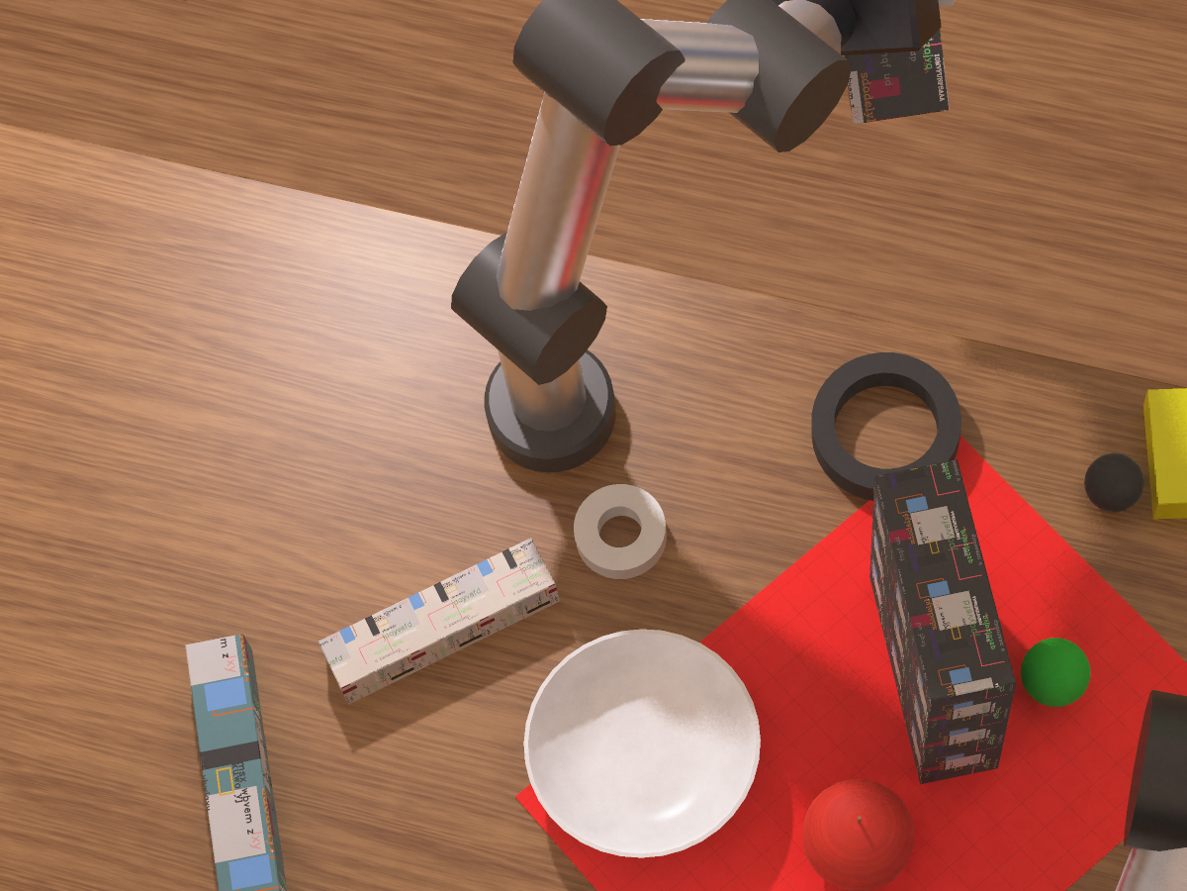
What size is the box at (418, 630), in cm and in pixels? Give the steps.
Physical span: about 16.9 cm
Edge pixels: (334, 672), (547, 568)
Span in pixels = sqrt((547 - 334)^2 + (672 - 568)^2) = 237 px
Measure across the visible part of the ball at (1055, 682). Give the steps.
Physical span: about 4.7 cm
Edge pixels: (1055, 638), (1055, 706)
Span in pixels = 706 - 638 = 68 px
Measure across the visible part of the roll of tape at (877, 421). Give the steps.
Physical span: about 11.1 cm
Edge pixels: (815, 453), (950, 386)
Span in pixels = sqrt((950 - 815)^2 + (453 - 386)^2) = 151 px
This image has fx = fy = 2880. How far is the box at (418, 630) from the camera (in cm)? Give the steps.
Depth = focal length * physical span / span in pixels = 2880 * 16.9 / 237 = 205.4 cm
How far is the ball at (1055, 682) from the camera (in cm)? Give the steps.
Depth = focal length * physical span / span in pixels = 2880 * 4.7 / 68 = 199.1 cm
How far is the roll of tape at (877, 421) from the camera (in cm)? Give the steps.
Depth = focal length * physical span / span in pixels = 2880 * 11.1 / 151 = 211.7 cm
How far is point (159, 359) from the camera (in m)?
2.193
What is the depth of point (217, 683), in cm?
205.0
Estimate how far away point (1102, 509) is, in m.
2.075
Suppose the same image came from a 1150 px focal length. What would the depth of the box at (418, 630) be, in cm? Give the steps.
Depth = focal length * physical span / span in pixels = 1150 * 16.9 / 237 = 82.0 cm
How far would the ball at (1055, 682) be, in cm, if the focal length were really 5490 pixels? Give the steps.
Depth = focal length * physical span / span in pixels = 5490 * 4.7 / 68 = 379.5 cm
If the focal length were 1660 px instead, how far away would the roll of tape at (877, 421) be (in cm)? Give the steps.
Depth = focal length * physical span / span in pixels = 1660 * 11.1 / 151 = 122.0 cm
